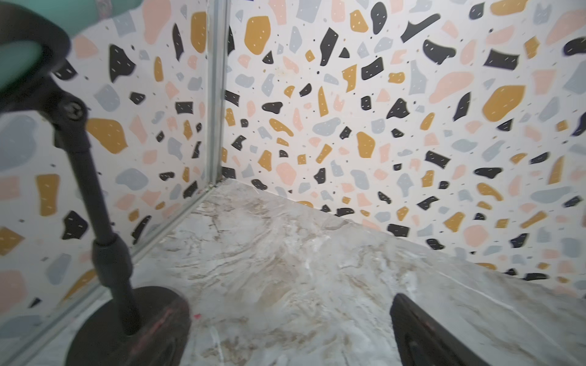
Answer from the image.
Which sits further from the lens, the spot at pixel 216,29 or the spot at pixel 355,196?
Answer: the spot at pixel 355,196
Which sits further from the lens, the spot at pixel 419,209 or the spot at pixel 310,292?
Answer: the spot at pixel 419,209
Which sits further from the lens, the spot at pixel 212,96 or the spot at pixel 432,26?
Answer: the spot at pixel 212,96
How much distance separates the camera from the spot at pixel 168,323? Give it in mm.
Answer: 78mm
